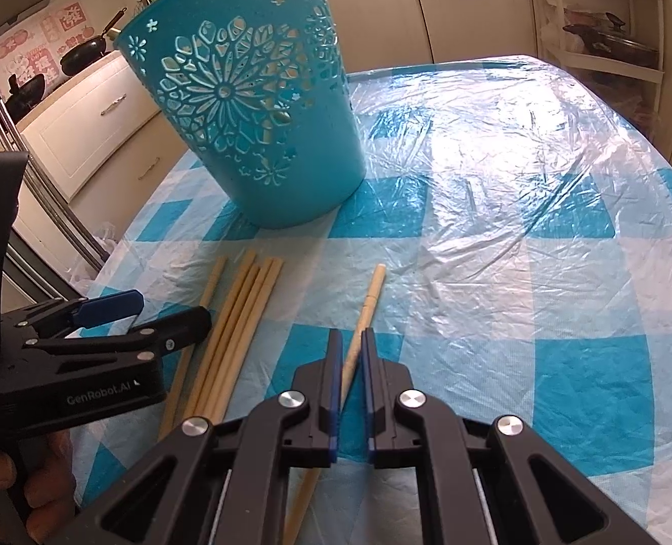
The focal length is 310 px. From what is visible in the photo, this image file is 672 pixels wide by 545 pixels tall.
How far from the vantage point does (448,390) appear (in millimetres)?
106

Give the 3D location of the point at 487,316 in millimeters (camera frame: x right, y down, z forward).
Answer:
(64, 19, 119)

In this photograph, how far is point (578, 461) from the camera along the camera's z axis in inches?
2.66

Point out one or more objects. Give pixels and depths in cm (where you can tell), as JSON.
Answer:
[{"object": "white shelf rack", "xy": [601, 11]}, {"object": "lone chopstick", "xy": [371, 294], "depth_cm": 14.6}]

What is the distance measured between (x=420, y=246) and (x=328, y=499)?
125mm

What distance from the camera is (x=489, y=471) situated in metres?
0.06

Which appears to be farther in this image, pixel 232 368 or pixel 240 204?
pixel 240 204

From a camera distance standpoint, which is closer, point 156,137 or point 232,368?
point 232,368

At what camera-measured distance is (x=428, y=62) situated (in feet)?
2.77

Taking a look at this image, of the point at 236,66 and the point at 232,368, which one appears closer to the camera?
the point at 236,66

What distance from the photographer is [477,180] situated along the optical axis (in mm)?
171

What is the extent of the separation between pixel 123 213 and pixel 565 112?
1327 mm

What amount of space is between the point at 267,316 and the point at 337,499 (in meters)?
0.10

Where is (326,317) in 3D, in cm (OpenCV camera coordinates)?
(-0.5, 2.2, 14.8)

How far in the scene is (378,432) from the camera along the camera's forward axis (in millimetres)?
72

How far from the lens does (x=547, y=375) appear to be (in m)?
0.09

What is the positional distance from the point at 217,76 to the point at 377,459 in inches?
6.20

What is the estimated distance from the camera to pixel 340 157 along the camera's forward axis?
0.584 feet
